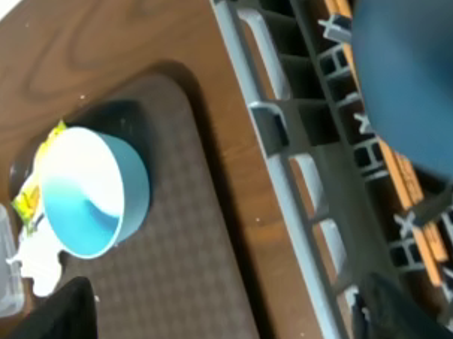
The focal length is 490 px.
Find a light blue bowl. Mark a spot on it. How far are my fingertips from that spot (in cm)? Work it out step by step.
Where the fingertips would meet: pixel (215, 316), depth ≈ 9.5 cm
Light blue bowl: pixel (93, 175), depth ≈ 48.9 cm
Ahead = object depth - fingertip depth = 48.9 - 9.5 = 39.4 cm
Right of the fingertips ≈ -12.4 cm
Down from the fingertips ≈ 0.3 cm
Total distance = √(ahead² + right² + down²) = √(39.4² + (-12.4)² + 0.3²) = 41.3 cm
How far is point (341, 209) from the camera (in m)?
0.290
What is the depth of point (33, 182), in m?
0.539
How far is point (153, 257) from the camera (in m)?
0.456
